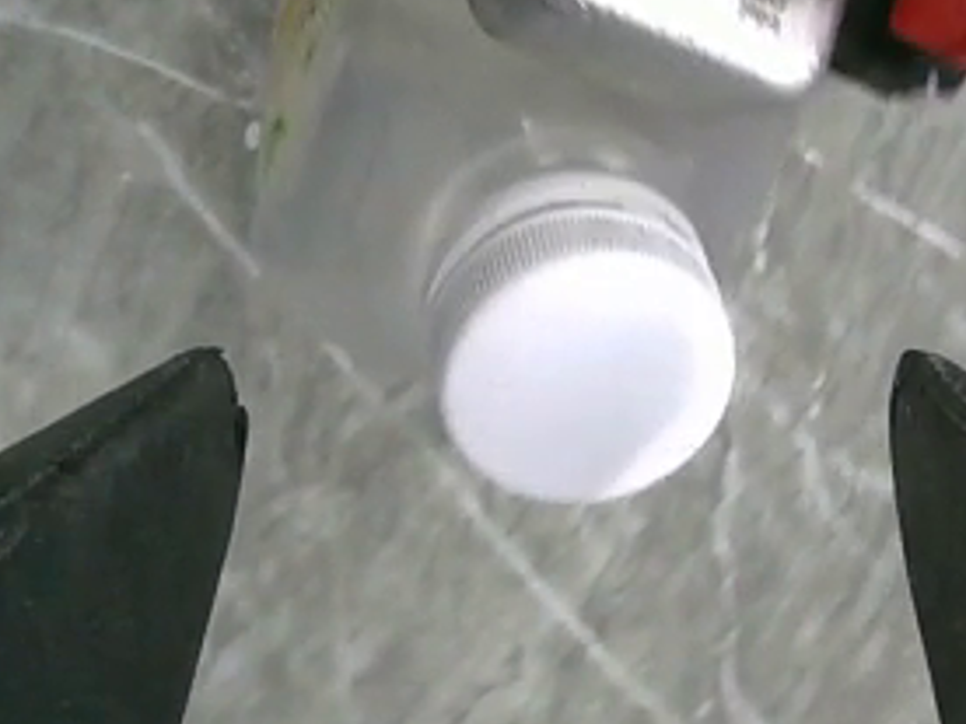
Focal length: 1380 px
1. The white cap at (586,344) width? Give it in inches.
I'd say 1.5 in.
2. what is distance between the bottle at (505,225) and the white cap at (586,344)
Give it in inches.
That's roughly 0.7 in.
